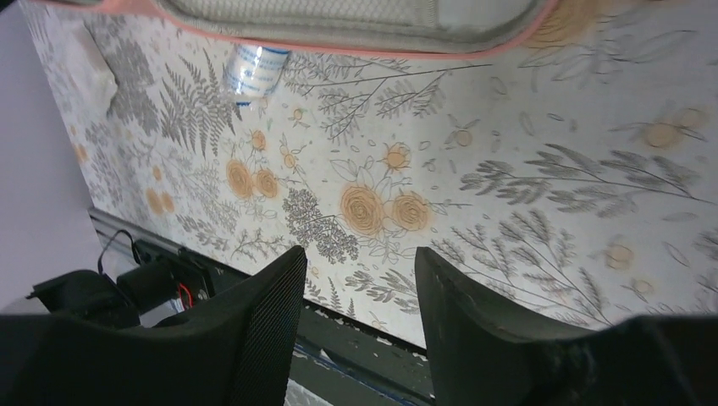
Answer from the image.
farther from lens, pixel (687, 263) or pixel (455, 315) - pixel (687, 263)
pixel (6, 196) camera depth - 23.3 inches
camera-to-pixel (61, 250) distance - 26.3 inches
lens-to-pixel (278, 156) distance - 12.2 inches
camera-to-pixel (664, 22) distance - 5.7 inches
dist pixel (6, 196) to pixel (687, 263) - 33.4 inches
pixel (367, 158) depth (from camera) - 10.1 inches
measured distance pixel (278, 156) to pixel (61, 250) - 24.2 inches
